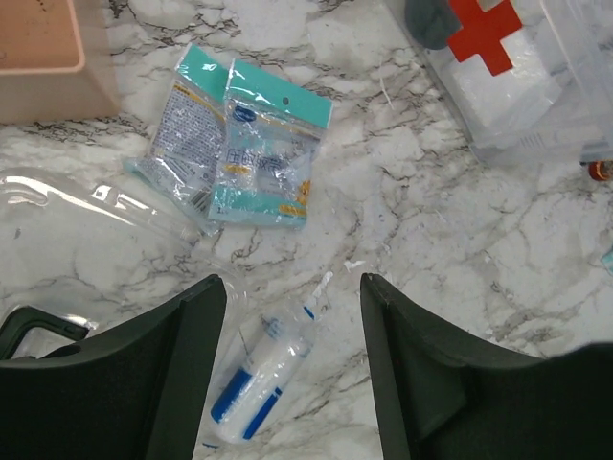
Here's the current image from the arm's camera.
Carrying the teal-topped packet @ x=278, y=120 to the red cross @ x=484, y=28 means a horizontal move to the right in the frame.
To avoid the teal header @ x=259, y=86, the gripper should sidestep right.
Toward the red cross @ x=484, y=28, the teal-topped packet @ x=278, y=120 must move in the image in this vertical direction: up.
